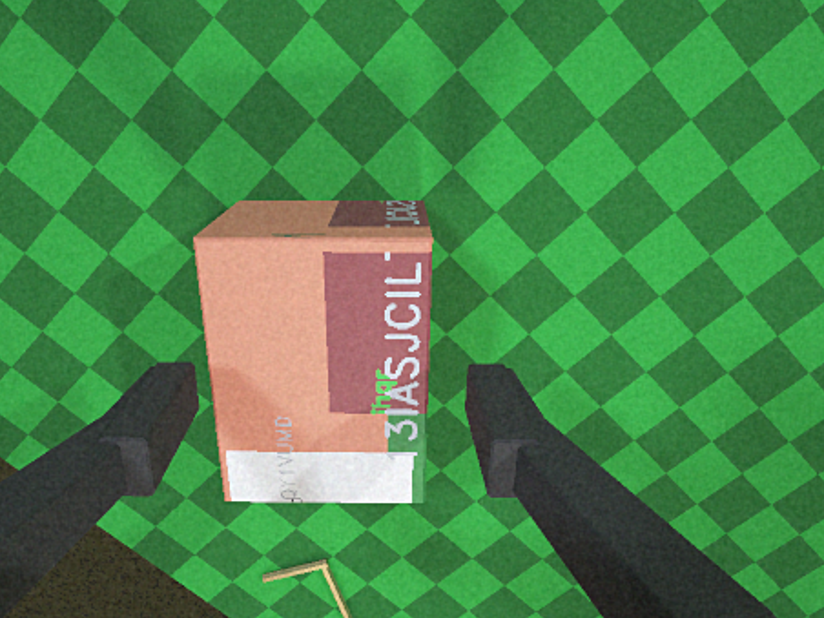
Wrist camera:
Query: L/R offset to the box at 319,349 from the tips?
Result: Should be 0.4 cm to the left.
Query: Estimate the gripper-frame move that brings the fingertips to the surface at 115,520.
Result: The surface at 115,520 is 9.0 cm to the left, 9.0 cm down and 6.0 cm forward.
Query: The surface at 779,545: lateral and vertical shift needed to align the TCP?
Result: 16.3 cm to the right and 9.8 cm down, then it's aligned.
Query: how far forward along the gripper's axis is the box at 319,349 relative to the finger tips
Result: I'd say 1.2 cm.
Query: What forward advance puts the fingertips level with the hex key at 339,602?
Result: 5.5 cm or so.
